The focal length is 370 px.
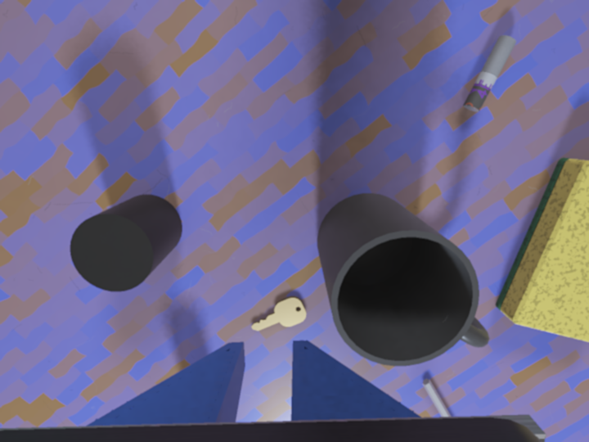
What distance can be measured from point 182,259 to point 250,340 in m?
0.080

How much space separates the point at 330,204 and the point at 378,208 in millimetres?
52

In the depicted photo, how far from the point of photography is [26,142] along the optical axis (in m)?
0.244

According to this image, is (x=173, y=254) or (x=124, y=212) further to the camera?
(x=173, y=254)

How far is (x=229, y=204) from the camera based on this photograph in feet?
0.839

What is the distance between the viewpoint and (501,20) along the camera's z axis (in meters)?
0.229

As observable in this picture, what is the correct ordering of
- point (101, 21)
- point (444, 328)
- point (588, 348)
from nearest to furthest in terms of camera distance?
point (444, 328)
point (101, 21)
point (588, 348)

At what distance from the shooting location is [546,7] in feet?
0.746

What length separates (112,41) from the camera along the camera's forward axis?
229mm

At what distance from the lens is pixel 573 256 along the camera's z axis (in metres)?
0.241

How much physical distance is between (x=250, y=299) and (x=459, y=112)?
191 mm

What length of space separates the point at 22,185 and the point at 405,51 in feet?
0.868

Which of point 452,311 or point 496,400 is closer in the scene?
point 452,311

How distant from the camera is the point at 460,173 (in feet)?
0.827

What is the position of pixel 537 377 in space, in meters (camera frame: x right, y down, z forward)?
(0.190, 0.123, 0.293)

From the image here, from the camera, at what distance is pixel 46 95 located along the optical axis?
0.237 metres

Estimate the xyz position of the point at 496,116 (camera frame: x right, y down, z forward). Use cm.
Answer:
(13.1, -6.8, 24.3)
